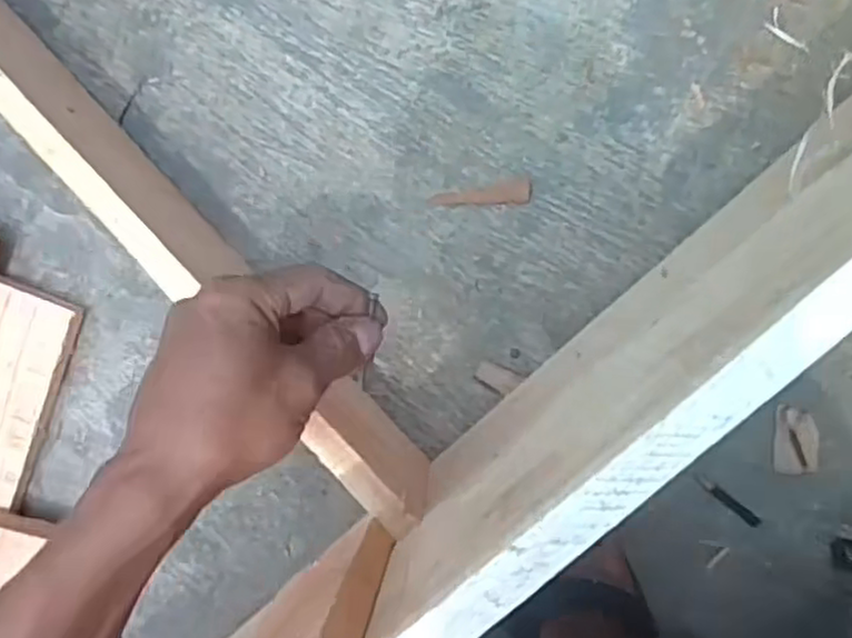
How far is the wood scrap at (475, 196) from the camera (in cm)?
53.7
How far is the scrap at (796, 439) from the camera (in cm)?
54.7
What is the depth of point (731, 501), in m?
0.554
